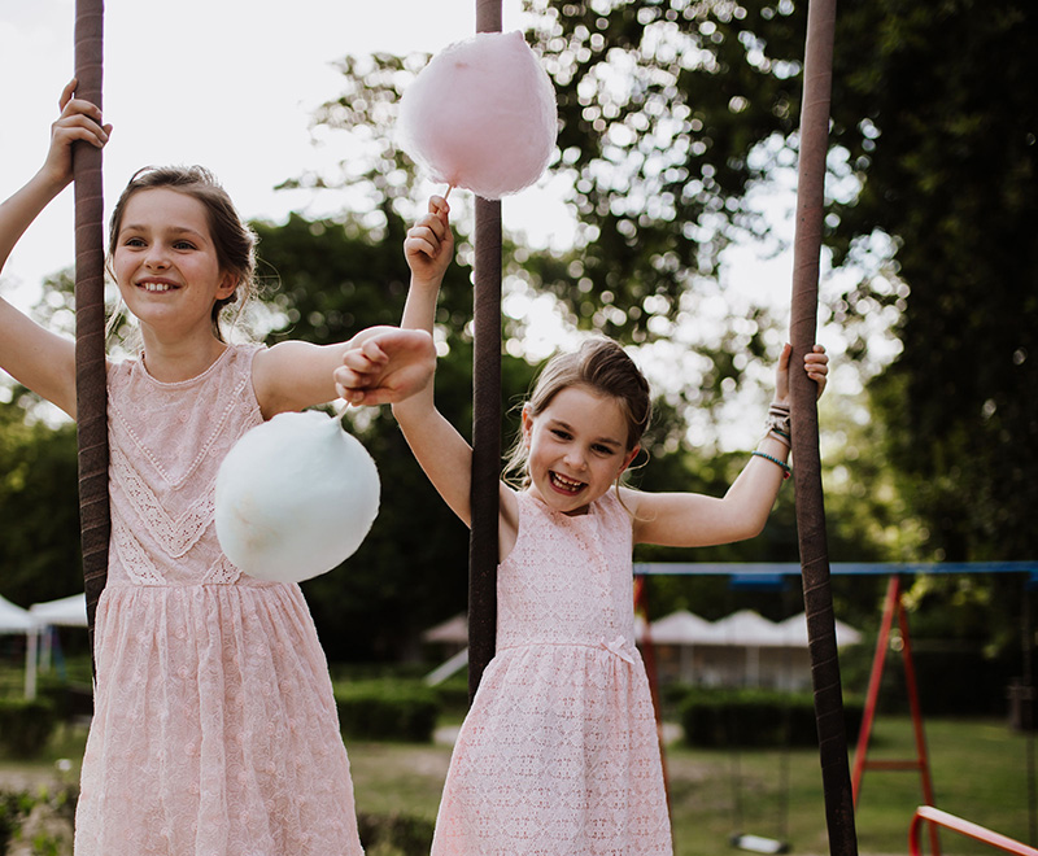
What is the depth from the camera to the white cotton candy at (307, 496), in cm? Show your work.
Opposite edges: (296, 412), (296, 583)
True span parallel to the image plane ~ 25.3 cm
Apparent span = 583 - 412 = 171 px
Focal length ~ 1030 px
Distance = focal length * true span / apparent span = 1030 * 25.3 / 171 = 152.4 cm
